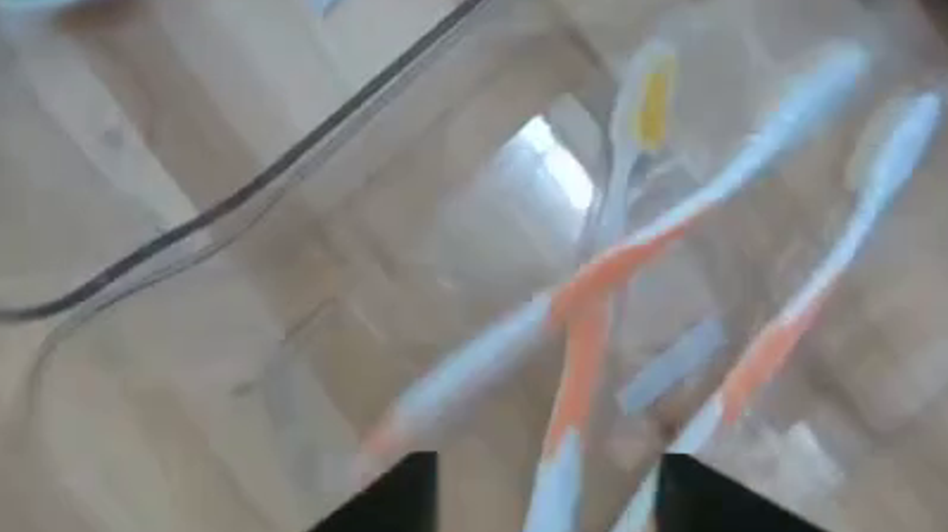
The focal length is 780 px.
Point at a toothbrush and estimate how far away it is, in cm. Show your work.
Pixel: (483, 359)
Opposite edges: (355, 468), (868, 53)
Size in the image = √((868 − 355)² + (468 − 53)²) = 660 px
Real size ≈ 20.5 cm
Depth = focal length × real size ÷ size in the image = 780 × 20.5 ÷ 660 = 24.2 cm
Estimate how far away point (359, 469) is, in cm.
25.0
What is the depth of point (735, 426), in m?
0.241
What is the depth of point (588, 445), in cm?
24.2
